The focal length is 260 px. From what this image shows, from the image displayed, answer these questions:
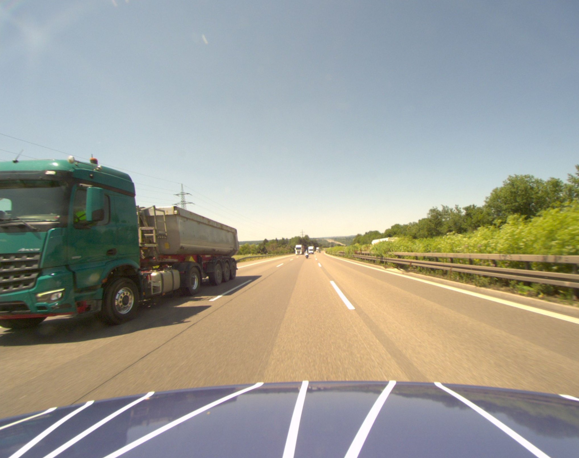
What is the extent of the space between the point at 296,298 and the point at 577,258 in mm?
7605

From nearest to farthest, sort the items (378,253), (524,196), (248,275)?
(248,275)
(378,253)
(524,196)

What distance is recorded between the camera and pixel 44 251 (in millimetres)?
4916

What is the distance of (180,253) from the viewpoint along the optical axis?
937cm

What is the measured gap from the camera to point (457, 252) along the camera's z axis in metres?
12.1

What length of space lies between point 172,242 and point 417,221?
79994mm

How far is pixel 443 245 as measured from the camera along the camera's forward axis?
1252 centimetres

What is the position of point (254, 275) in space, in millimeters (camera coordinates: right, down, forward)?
(-2352, 3279, 18095)

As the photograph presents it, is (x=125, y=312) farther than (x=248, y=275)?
No

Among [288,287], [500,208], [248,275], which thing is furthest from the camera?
[500,208]

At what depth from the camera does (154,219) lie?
8969mm

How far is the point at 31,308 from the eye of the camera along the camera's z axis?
4.79m

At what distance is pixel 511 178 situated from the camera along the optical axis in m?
37.2

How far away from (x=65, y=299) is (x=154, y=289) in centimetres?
269

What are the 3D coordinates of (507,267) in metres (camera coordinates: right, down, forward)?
(7.42, 1.31, 8.18)

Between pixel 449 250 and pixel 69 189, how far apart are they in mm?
13343

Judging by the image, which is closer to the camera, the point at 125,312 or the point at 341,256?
the point at 125,312

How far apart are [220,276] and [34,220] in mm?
7334

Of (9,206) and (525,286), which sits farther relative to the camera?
(525,286)

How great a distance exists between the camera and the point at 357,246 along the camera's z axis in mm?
35381

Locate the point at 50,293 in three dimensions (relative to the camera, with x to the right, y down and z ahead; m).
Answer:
(-4.23, 1.18, 4.80)

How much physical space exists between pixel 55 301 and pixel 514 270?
11.6 metres

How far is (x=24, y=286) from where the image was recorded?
4.84 meters
